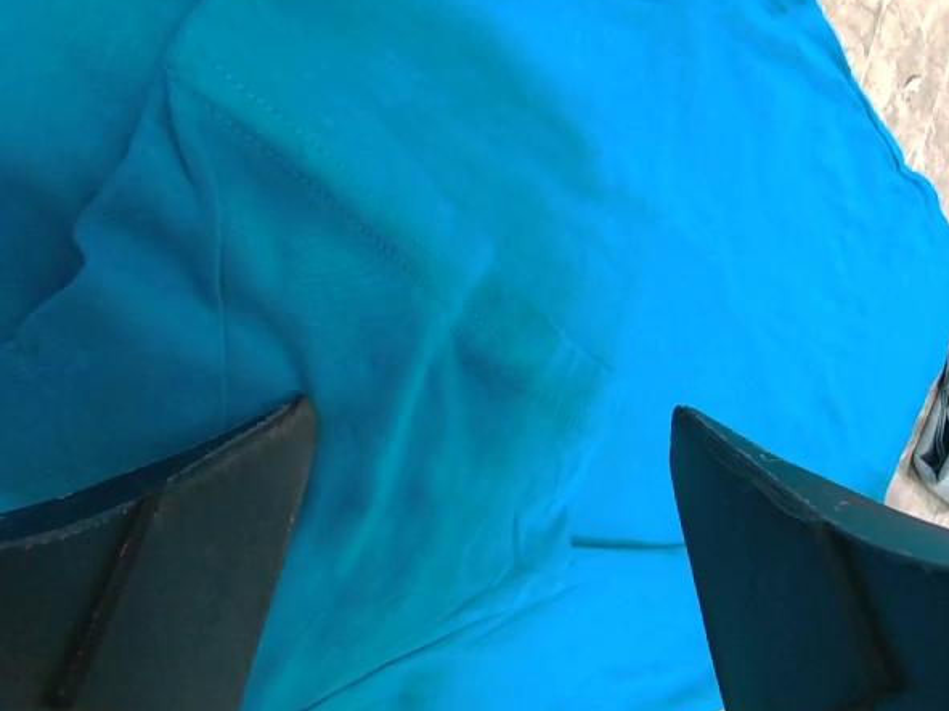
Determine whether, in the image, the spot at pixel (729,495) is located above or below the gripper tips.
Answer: below
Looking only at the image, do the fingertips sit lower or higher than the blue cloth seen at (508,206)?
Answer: lower
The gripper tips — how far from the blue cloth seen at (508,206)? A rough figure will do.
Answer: approximately 0.06m
